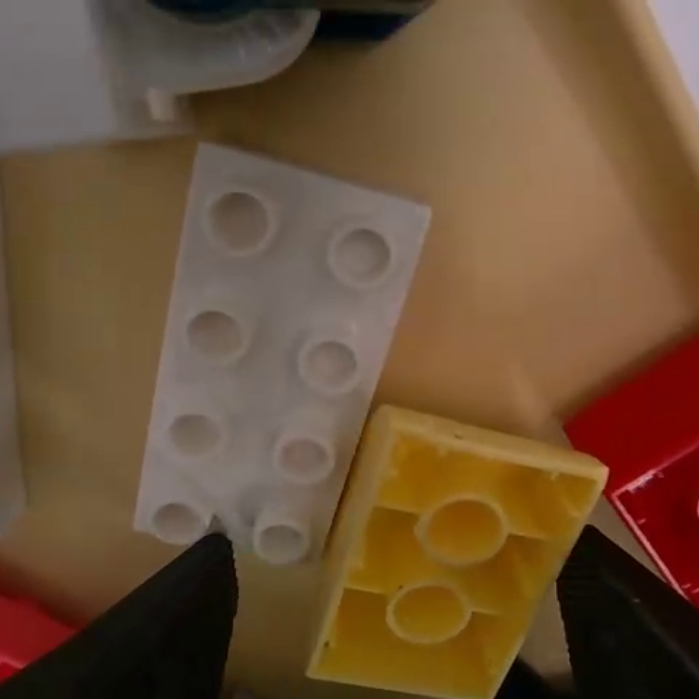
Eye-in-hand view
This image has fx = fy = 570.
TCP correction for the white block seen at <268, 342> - Left 1.9 cm, up 3.9 cm.
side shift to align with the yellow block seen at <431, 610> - Right 0.5 cm.
